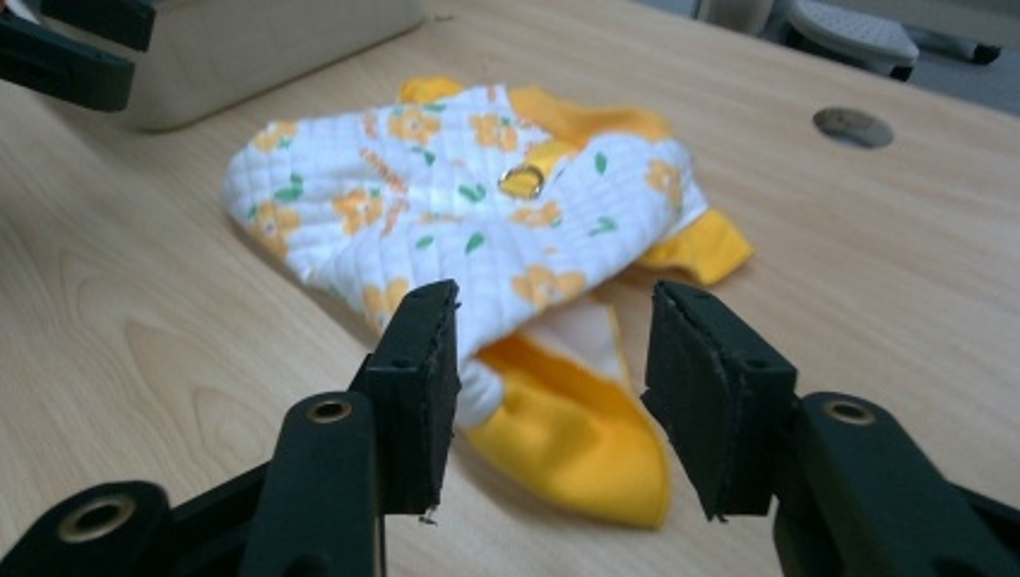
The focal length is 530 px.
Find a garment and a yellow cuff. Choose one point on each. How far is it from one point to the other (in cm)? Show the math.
Garment: at (383, 198), depth ≈ 25.7 cm
Yellow cuff: at (706, 248), depth ≈ 24.9 cm
Difference across the image ≈ 15.8 cm
Depth difference = 25.7 − 24.9 = 0.8 cm
Total distance = √(difference across the image² + depth difference²) = √(15.8² + 0.8²) = 15.8 cm
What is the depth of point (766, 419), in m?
0.071
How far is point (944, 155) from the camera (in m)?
0.320
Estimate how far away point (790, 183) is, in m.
0.301
